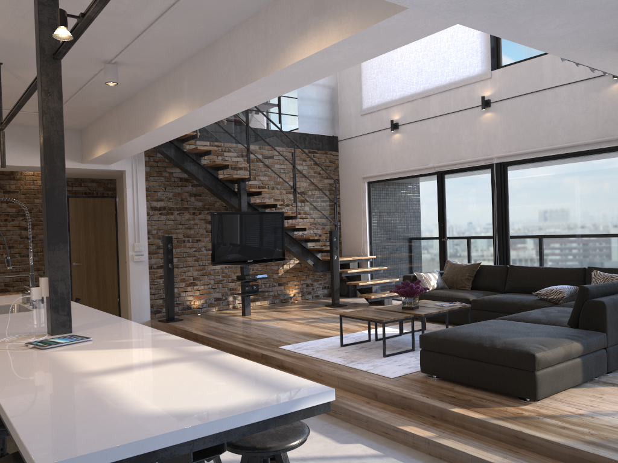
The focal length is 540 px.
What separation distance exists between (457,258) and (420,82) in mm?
2781

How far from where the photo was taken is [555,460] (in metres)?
2.91

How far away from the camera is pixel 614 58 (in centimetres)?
283

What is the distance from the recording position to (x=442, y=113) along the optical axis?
315 inches

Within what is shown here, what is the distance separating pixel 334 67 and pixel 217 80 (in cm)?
109

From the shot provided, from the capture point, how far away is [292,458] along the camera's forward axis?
3.29m

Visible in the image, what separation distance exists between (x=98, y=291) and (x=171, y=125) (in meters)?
5.03

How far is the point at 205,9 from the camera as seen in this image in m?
3.50

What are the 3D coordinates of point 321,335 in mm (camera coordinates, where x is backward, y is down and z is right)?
(-6131, 1098, 149)

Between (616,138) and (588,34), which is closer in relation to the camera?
(588,34)

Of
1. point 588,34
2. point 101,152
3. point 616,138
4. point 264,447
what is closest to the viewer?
point 264,447

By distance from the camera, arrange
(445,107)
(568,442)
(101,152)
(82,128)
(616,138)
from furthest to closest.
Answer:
(445,107) → (82,128) → (101,152) → (616,138) → (568,442)

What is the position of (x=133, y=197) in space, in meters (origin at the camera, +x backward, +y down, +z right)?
(-7.63, -0.60, -2.50)

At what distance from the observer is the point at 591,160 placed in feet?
20.9

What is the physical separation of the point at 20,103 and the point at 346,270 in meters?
5.74

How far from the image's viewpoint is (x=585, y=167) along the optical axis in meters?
6.42

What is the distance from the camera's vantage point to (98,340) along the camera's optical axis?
253cm

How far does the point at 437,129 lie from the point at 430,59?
3.57ft

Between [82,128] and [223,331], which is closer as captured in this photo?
[223,331]

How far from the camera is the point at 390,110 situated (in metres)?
8.83

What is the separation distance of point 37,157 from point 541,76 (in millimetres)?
6506

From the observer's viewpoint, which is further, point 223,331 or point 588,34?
point 223,331

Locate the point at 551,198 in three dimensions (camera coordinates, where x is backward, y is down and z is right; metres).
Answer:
(-6.77, -0.52, 3.07)
